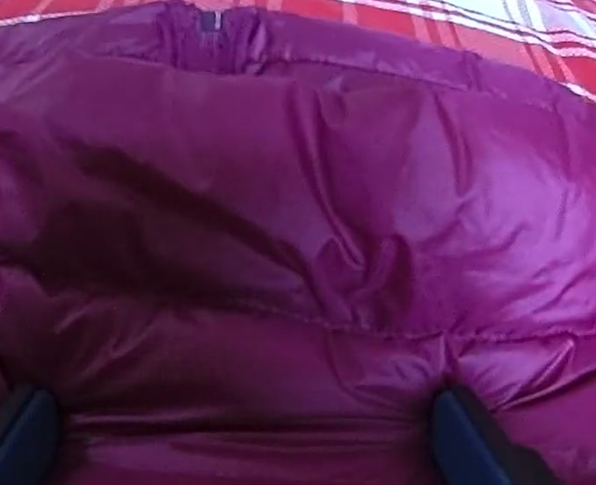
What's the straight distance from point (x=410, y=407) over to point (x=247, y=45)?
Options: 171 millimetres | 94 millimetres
94 millimetres
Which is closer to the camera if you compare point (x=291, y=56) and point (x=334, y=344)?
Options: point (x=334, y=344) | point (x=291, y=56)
point (x=334, y=344)
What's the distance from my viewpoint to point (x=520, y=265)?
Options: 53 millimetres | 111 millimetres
111 millimetres
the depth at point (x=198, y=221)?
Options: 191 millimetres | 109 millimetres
109 millimetres
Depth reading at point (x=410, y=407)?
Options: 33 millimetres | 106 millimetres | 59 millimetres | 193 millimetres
106 millimetres
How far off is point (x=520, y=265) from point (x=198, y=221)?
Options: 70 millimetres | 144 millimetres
70 millimetres
